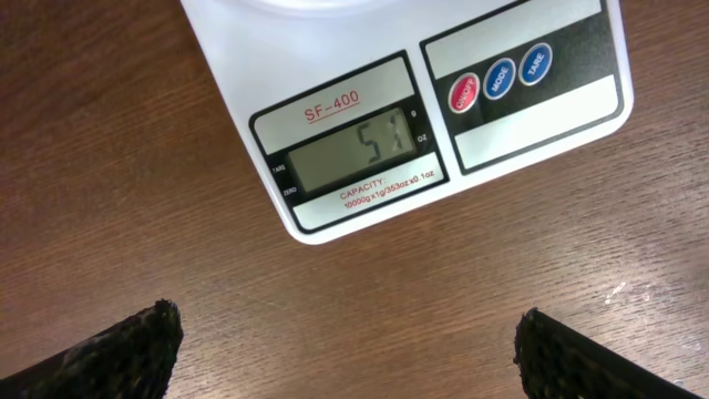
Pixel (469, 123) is 2 centimeters above the work surface.
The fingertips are 8 centimeters off the work surface.
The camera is 17 centimeters above the work surface.
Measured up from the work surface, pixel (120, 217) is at 0 centimeters.
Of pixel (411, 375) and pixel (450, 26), pixel (450, 26) is higher.
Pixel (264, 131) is 2 centimeters above the work surface.
